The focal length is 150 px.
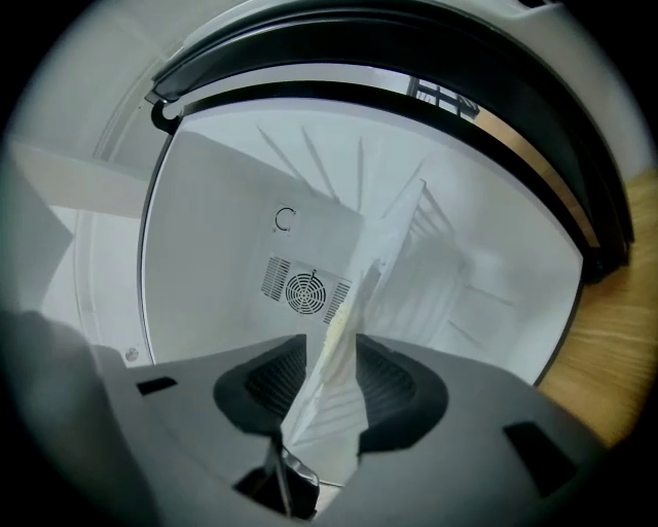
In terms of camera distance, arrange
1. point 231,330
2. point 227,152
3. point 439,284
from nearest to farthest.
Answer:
point 227,152 → point 439,284 → point 231,330

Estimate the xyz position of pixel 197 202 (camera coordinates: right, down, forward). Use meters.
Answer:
(-0.160, -0.073, 0.149)

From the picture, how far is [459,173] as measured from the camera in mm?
70

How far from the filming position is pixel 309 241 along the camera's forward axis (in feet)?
0.91

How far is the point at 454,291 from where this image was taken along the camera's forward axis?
0.748 ft

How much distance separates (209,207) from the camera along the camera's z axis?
167 mm

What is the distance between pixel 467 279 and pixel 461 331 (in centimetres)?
8.7

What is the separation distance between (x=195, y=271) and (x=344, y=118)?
0.800 ft

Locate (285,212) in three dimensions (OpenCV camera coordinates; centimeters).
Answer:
(-8.4, -9.4, 28.1)

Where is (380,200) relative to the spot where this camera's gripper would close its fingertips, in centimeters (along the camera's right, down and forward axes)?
(6.5, -12.3, 5.8)

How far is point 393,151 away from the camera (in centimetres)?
8.1

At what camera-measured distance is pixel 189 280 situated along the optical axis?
172 millimetres

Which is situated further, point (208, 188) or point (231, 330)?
point (231, 330)

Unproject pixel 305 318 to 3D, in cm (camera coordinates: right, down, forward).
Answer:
(-4.6, 11.0, 29.0)

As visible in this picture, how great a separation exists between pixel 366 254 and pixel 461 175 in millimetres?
197

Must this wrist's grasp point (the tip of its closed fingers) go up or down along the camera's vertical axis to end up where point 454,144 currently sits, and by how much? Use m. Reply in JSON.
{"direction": "up", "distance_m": 0.115}

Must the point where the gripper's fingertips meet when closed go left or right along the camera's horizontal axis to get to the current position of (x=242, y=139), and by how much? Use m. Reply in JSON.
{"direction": "left", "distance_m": 0.075}

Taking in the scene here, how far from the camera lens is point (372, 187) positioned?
14.2 cm

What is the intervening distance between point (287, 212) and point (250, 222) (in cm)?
7.0

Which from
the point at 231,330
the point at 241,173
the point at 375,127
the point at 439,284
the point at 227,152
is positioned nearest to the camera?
the point at 375,127

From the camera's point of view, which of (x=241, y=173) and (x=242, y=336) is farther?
(x=242, y=336)

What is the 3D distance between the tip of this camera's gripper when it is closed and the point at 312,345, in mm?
222

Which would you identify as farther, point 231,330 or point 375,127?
point 231,330

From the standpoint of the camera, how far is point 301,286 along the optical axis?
285 mm

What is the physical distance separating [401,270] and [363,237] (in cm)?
8.8

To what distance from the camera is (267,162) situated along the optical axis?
0.15 meters

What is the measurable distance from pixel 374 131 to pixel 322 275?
23.3 cm
